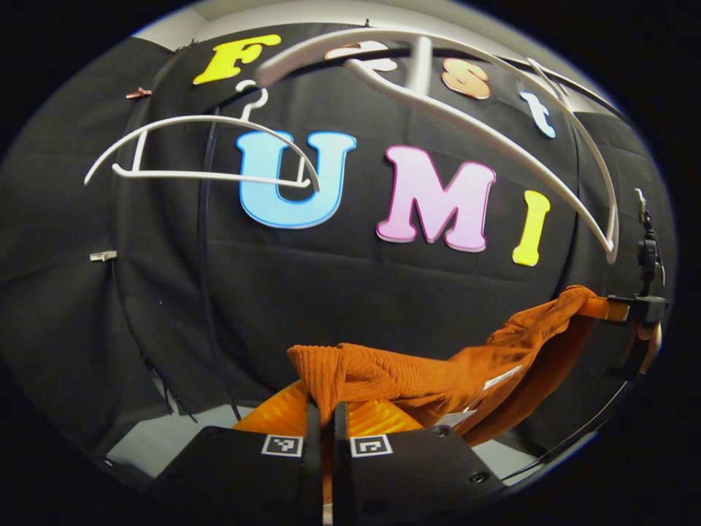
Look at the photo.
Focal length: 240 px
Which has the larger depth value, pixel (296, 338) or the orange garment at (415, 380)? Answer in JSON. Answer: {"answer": "pixel (296, 338)"}
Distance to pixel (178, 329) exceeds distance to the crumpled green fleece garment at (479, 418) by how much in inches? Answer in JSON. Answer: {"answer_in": null}
